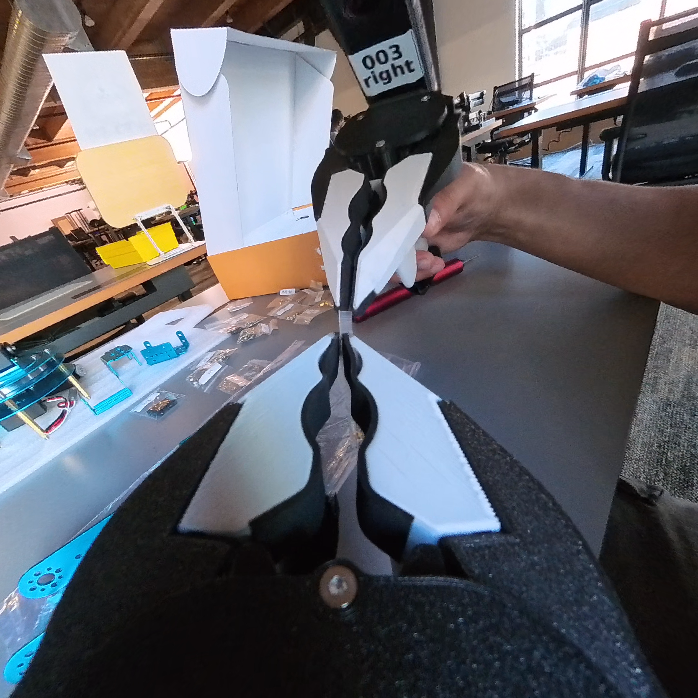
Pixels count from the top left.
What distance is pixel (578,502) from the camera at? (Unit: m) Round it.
Around 0.17 m.
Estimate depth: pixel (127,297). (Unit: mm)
Around 1259 mm.
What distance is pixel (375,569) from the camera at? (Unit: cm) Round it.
Around 17 cm.
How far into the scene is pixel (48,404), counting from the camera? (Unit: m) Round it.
Around 0.42 m.
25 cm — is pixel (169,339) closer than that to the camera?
No.
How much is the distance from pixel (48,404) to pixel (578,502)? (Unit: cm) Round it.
Around 56 cm.
